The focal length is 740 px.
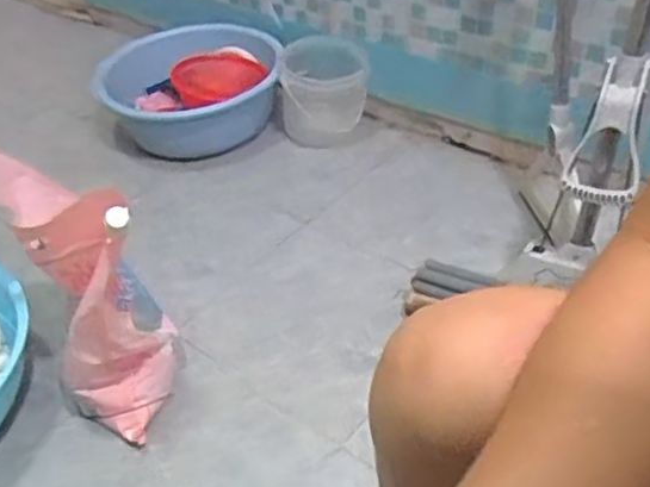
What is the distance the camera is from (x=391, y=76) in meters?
1.348

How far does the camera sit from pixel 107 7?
1940mm

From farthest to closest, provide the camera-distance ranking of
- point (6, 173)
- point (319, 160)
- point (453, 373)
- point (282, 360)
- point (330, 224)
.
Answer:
1. point (319, 160)
2. point (330, 224)
3. point (282, 360)
4. point (6, 173)
5. point (453, 373)

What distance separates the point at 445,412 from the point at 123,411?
0.625m

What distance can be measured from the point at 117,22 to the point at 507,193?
49.73 inches

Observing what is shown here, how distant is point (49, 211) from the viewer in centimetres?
85.2

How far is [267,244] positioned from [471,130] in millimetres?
425

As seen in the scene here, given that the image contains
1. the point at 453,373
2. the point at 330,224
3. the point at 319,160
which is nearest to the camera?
the point at 453,373

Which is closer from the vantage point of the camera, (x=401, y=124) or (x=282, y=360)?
(x=282, y=360)

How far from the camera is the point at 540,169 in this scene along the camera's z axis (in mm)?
1162

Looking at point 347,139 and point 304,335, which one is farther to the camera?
point 347,139

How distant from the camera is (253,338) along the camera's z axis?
1025 mm

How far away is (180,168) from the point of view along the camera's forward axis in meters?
1.373

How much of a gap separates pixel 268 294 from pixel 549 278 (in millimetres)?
398

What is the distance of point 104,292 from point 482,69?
746 mm

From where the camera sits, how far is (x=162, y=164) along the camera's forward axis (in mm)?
1386

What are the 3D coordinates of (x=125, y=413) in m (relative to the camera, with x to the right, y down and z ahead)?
(-0.244, 0.209, 0.889)

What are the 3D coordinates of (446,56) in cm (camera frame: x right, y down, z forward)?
(20.4, -31.6, 128.9)

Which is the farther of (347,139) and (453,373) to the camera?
(347,139)

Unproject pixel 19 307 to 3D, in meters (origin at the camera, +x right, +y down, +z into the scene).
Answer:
(-0.383, 0.081, 0.908)

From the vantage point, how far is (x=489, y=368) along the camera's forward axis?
1.196 feet

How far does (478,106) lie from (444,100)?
2.55 inches
